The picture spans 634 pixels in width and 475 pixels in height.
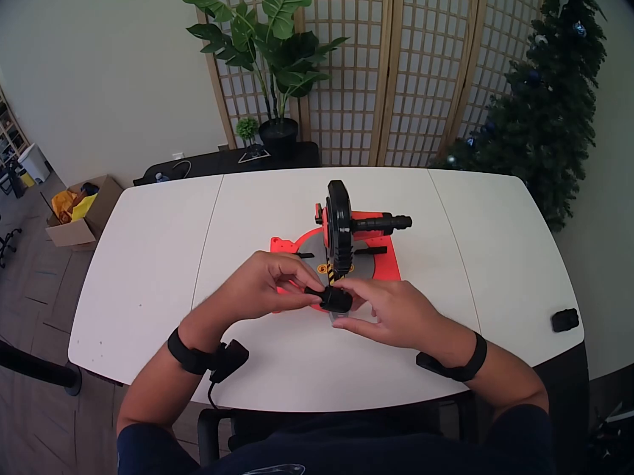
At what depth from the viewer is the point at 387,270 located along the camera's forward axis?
1.586 feet

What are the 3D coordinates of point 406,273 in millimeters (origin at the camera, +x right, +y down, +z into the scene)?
(181, 74, 503)

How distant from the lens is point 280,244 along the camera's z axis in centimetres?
51.9

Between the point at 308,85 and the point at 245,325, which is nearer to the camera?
the point at 245,325

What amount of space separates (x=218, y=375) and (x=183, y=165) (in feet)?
4.041

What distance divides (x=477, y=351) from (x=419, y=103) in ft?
3.971

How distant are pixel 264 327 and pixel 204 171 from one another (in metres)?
1.038

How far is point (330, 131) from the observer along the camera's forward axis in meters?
1.257

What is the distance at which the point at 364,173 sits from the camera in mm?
715

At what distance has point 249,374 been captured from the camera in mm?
393

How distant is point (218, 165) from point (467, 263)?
3.996 feet

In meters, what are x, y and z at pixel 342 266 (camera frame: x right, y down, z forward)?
(0.034, 0.039, 0.354)

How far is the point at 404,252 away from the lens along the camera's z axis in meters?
0.528

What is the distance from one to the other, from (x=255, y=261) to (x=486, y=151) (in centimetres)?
106.6

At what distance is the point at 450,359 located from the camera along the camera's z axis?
0.259 meters

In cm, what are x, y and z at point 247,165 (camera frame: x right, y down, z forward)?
(-34.9, -36.1, 123.8)

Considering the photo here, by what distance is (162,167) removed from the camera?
1235mm

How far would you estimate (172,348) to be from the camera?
0.860ft

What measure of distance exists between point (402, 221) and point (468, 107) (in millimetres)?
1258
